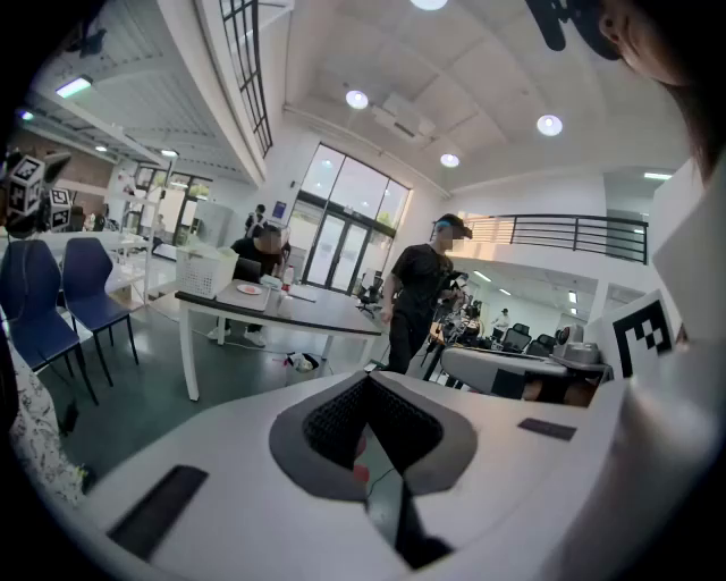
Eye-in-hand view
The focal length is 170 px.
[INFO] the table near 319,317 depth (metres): 1.009
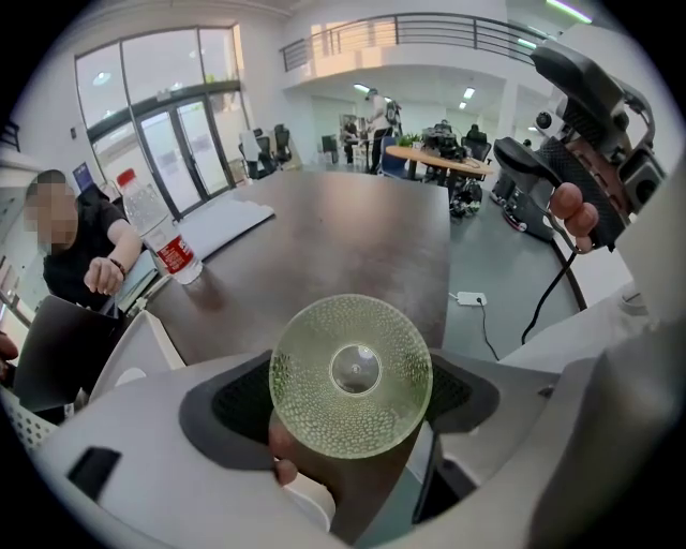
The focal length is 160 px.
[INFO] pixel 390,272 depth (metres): 0.234
